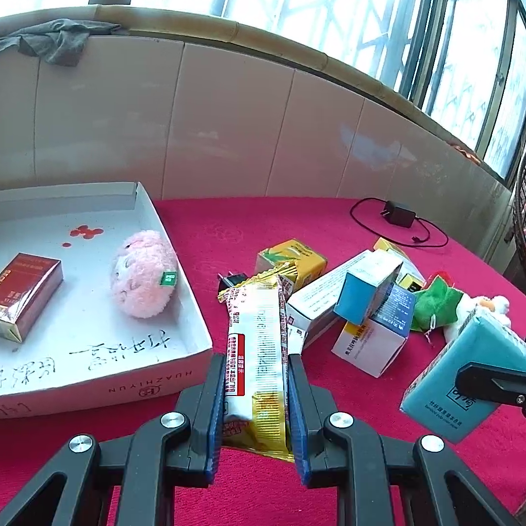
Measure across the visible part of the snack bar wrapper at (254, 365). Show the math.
True span ≈ 2.1 cm
Edges: (226, 366), (286, 365)
Span in pixels = √((286 - 226)² + (366 - 365)²) = 60 px
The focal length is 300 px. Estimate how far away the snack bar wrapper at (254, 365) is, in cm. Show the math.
Depth = focal length · true span / span in pixels = 300 · 2.1 / 60 = 10.5 cm
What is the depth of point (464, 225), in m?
1.277
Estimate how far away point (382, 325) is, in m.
0.221
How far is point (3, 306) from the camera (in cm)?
17.0
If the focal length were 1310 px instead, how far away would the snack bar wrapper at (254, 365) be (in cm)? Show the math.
Depth = focal length · true span / span in pixels = 1310 · 2.1 / 60 = 45.9 cm
